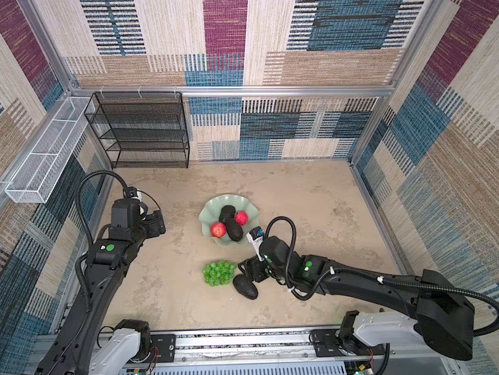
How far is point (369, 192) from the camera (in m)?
1.154
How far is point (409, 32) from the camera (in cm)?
83.7
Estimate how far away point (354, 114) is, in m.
1.085
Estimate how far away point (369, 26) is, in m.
0.819
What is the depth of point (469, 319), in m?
0.446
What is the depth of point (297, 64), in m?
0.911
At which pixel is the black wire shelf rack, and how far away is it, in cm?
(148, 128), 112.3 cm
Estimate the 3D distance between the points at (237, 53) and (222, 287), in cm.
79.4
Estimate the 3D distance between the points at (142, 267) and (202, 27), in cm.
82.5
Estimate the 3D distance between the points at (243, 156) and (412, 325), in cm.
90.6
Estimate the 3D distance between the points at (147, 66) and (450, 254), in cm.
113.4
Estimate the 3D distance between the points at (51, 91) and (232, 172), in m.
0.754
